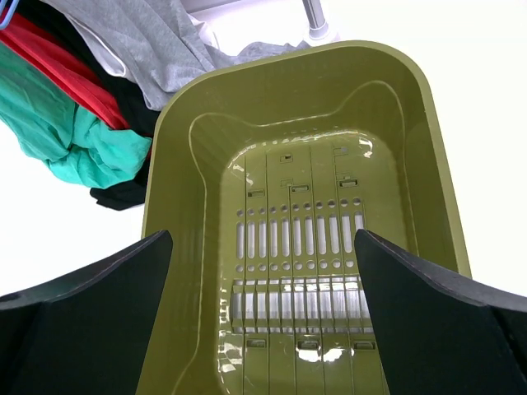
the red garment at 35,45 offset from fingertips along pointing direction: 26 centimetres
the black garment at 121,197 approach depth from the jaw tips: 26 centimetres
the black garment at 121,197 horizontal offset from tool tip: 24 centimetres to the left
lateral correction for the red garment at 35,45: 24 centimetres to the left
